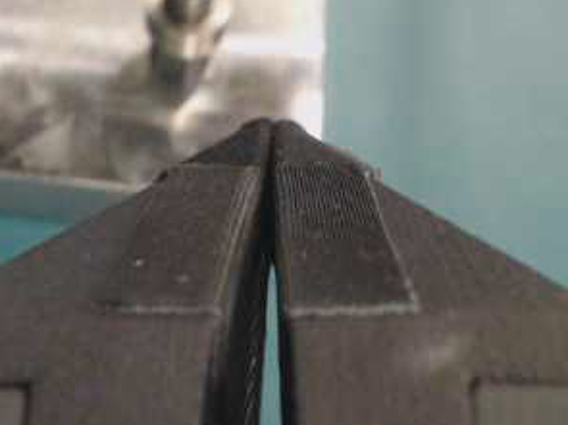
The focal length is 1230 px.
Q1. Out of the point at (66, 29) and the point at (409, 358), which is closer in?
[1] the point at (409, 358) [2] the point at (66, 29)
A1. 1

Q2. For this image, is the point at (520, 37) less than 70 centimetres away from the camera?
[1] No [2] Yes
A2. 2

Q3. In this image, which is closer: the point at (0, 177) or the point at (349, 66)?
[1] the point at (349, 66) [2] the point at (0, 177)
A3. 2

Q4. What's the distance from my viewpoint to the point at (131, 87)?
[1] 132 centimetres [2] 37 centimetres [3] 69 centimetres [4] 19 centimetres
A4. 2

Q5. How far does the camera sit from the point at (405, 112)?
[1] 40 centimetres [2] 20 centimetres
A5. 1

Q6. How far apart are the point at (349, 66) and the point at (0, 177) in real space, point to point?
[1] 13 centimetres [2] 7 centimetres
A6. 1

